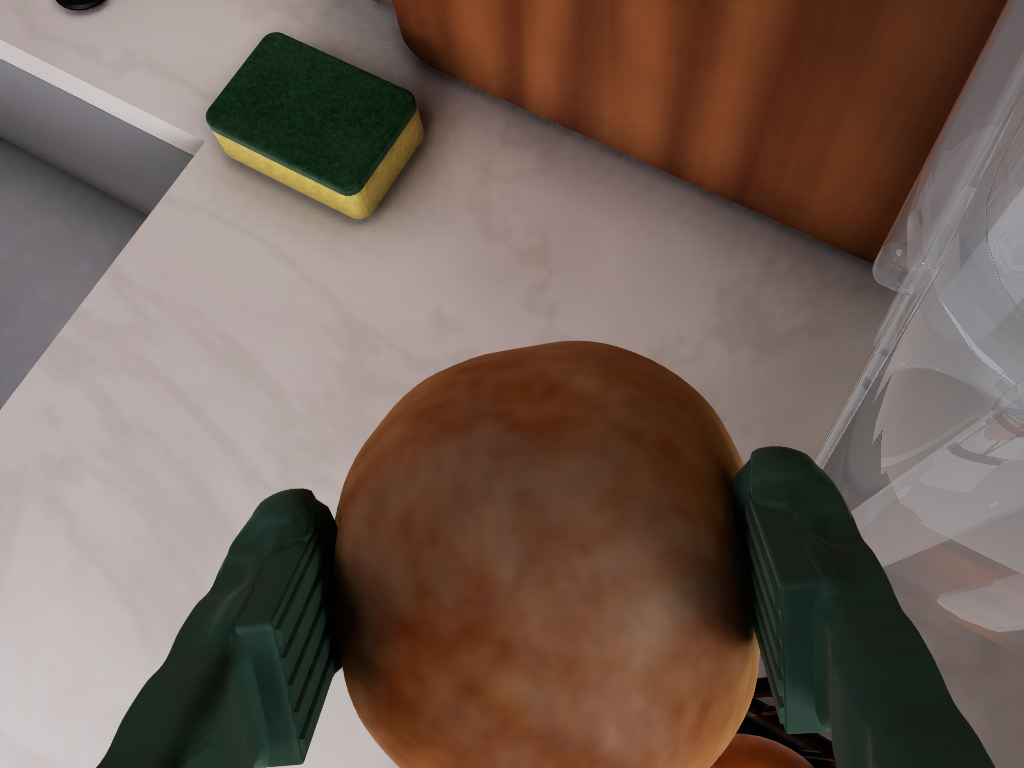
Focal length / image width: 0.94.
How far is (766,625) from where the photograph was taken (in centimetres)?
14.6

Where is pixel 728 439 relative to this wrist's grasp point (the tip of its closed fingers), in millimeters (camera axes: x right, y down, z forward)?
(36, -21, 6)

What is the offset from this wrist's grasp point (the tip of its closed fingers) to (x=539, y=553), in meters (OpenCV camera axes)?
(0.000, -0.005, -0.025)

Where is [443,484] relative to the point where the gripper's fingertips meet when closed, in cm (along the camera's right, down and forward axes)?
(-1.6, -1.5, -1.9)

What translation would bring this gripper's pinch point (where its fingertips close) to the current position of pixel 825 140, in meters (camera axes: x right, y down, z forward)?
(0.128, -0.134, 0.236)

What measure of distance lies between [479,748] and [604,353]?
0.235 feet

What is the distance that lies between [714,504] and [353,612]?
62mm

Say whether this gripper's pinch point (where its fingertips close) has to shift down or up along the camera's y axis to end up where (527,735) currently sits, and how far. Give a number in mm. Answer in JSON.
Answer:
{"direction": "down", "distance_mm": 23}

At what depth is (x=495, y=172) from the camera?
0.508 meters

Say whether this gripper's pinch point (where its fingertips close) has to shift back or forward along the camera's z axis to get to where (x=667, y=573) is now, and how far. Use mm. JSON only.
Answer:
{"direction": "back", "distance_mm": 25}

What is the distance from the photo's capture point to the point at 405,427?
164 mm

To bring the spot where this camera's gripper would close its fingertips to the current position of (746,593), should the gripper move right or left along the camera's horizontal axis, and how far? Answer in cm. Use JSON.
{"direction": "right", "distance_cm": 3.4}

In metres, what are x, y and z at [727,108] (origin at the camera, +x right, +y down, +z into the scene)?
(0.095, -0.121, 0.426)

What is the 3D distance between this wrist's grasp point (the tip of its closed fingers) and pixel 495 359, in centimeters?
3.7

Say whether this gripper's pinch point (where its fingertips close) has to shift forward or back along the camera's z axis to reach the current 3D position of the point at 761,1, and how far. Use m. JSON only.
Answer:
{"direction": "forward", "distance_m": 0.187}

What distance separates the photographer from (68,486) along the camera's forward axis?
0.467 m

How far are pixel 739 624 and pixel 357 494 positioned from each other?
0.217 feet

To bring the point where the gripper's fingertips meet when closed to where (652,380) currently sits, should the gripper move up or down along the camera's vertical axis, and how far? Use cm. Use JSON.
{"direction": "up", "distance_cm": 3.2}

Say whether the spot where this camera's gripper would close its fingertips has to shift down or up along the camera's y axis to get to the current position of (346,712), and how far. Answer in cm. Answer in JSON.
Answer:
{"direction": "down", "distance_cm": 11.2}

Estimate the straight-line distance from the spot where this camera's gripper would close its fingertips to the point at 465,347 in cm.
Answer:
30.7
